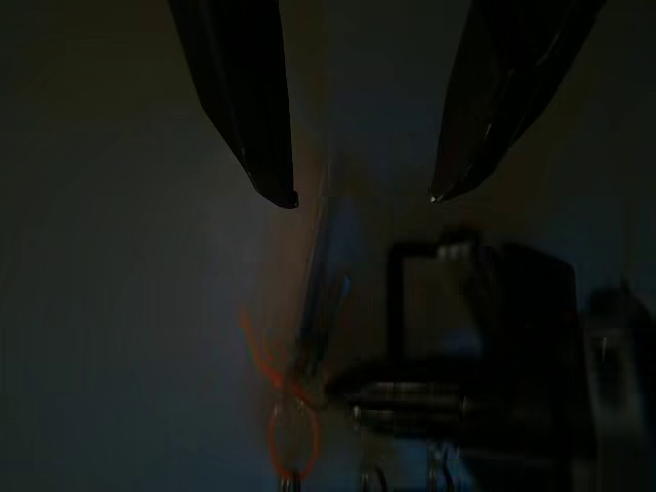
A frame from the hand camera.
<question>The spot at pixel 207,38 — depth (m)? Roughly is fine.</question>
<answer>approx. 0.06 meters</answer>
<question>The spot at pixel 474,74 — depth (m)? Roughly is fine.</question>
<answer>approx. 0.08 meters</answer>
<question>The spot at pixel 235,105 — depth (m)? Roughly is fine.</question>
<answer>approx. 0.07 meters</answer>
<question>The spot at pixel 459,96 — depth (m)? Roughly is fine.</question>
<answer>approx. 0.09 meters</answer>
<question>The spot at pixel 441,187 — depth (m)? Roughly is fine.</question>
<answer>approx. 0.10 meters</answer>
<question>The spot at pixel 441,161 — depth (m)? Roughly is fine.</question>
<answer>approx. 0.10 meters</answer>
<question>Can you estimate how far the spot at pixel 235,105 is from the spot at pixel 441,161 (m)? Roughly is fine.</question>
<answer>approx. 0.05 meters</answer>
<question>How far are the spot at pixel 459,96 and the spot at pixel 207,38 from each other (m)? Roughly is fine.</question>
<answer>approx. 0.05 meters</answer>
